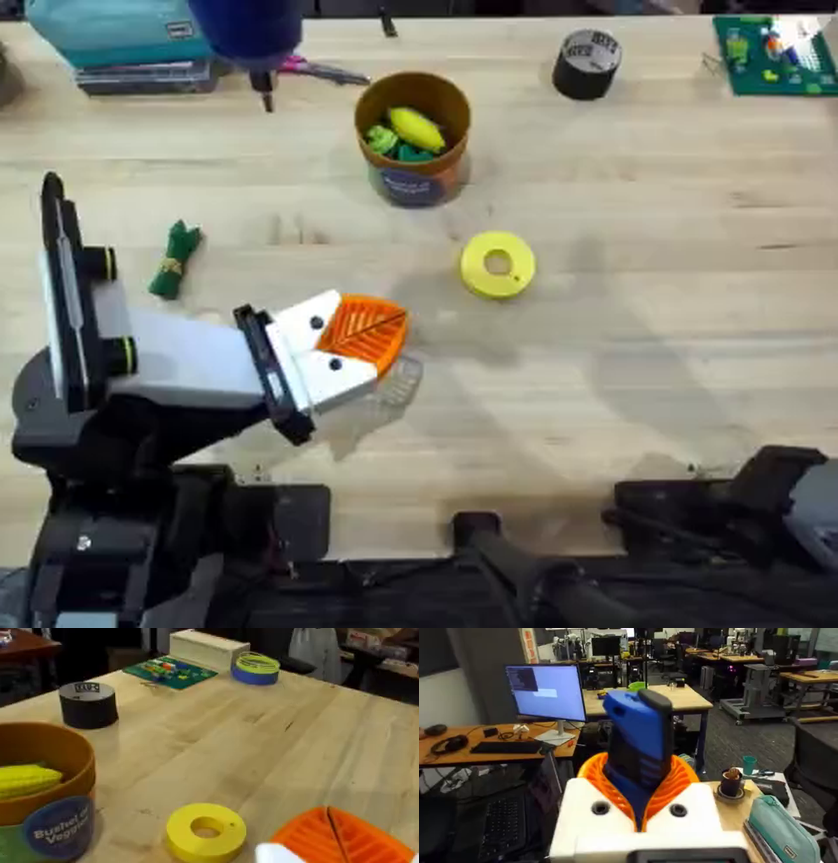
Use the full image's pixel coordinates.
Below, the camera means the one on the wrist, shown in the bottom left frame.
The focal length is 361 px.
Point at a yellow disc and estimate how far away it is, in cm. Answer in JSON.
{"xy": [205, 831], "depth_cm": 41.6}
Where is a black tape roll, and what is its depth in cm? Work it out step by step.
Pixel: (87, 705)
Opposite edges: (62, 708), (115, 702)
Size in the image = √((115 − 62)² + (708 − 702)²) = 53 px
Actual size ≈ 8.1 cm
Distance from the camera = focal length × actual size / size in the image = 361 × 8.1 / 53 = 55.2 cm
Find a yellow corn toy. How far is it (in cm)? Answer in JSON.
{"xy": [10, 780], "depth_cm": 33.7}
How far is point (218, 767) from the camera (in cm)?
54.0
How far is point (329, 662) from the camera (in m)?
1.586
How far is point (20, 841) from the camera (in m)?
0.299
